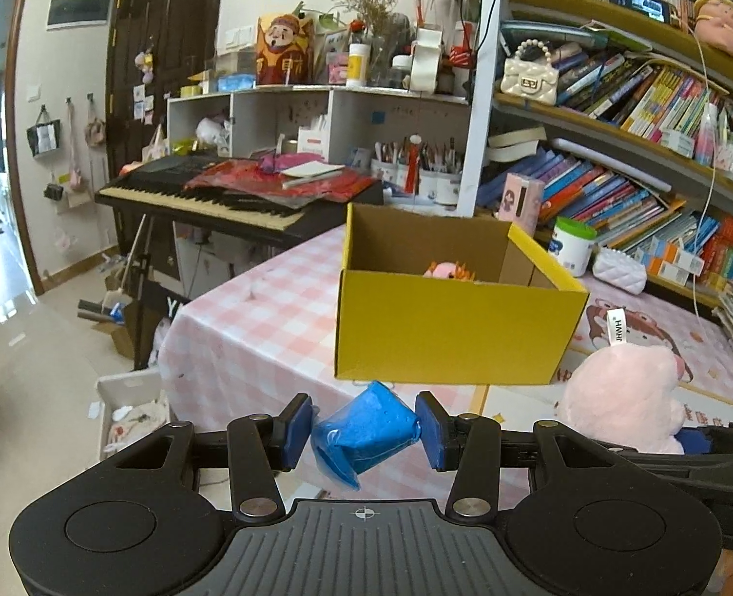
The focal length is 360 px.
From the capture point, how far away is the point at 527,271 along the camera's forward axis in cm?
43.7

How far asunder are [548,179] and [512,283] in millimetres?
441

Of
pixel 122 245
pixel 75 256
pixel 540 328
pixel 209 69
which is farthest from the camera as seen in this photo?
pixel 122 245

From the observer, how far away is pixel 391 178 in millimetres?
1019

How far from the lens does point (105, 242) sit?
2.09 metres

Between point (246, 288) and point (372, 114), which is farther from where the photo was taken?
point (372, 114)

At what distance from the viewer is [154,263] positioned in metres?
2.02

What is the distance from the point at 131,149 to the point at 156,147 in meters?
0.47

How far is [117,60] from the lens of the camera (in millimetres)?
1534

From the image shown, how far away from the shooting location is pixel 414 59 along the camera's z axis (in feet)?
2.12

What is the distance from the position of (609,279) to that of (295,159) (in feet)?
2.71

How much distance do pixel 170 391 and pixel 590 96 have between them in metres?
1.01

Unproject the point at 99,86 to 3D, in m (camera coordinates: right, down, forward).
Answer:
(-1.754, -1.424, 1.606)

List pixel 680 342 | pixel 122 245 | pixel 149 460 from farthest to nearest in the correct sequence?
1. pixel 122 245
2. pixel 680 342
3. pixel 149 460

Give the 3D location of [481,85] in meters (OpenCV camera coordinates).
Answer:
(0.245, -0.458, 0.656)

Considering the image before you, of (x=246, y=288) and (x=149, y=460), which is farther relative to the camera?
(x=246, y=288)

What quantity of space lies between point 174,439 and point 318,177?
813 mm

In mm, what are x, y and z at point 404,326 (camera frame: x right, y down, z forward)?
(33, 24, 317)

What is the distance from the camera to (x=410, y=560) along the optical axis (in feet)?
0.15

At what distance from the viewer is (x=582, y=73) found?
0.59 meters

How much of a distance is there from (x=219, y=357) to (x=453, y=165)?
829 mm

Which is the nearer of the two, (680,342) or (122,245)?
(680,342)

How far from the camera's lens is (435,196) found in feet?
3.23
